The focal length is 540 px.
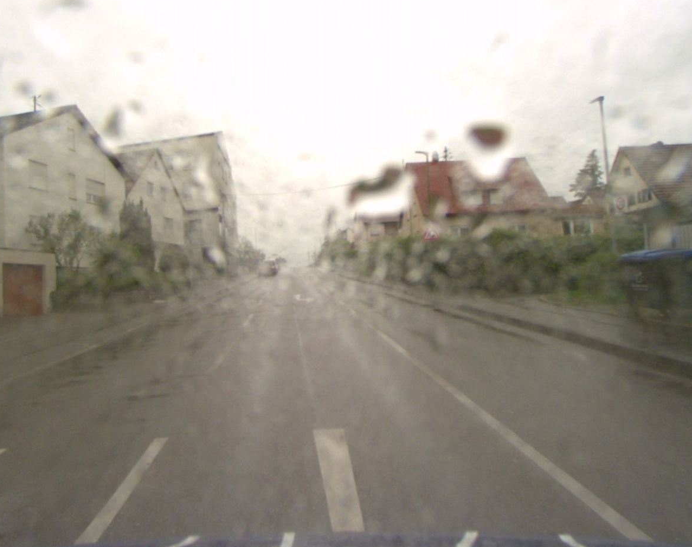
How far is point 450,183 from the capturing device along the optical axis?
46.4 m

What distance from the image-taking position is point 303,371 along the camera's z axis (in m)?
8.29

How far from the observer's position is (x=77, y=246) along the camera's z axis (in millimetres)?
24152

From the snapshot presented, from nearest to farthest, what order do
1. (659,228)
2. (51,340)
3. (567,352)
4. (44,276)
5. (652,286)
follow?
(567,352) < (652,286) < (51,340) < (659,228) < (44,276)

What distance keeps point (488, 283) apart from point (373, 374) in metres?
15.7

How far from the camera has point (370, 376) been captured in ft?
25.6

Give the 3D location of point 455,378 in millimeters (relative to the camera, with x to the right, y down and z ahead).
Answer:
(1421, 1417, 7511)

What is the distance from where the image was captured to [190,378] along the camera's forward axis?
7.91 m

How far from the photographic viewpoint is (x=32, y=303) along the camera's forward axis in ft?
70.5

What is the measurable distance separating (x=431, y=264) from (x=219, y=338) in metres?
14.3

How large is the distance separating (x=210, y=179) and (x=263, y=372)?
2086 inches

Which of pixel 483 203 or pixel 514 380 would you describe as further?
pixel 483 203

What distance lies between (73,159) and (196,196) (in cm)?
3016

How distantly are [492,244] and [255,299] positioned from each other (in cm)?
1019

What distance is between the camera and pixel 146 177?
144ft

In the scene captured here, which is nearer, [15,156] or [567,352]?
[567,352]

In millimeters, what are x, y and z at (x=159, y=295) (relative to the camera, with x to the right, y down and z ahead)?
(-8730, 1015, 24115)

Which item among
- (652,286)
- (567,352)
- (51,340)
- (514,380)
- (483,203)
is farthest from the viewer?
(483,203)

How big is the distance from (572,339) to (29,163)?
25.1 metres

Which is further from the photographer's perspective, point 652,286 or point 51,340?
point 51,340

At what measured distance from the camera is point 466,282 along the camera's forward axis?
23281mm

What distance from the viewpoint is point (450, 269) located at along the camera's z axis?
932 inches

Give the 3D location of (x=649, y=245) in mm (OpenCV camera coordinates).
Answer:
(7258, -692, 13983)
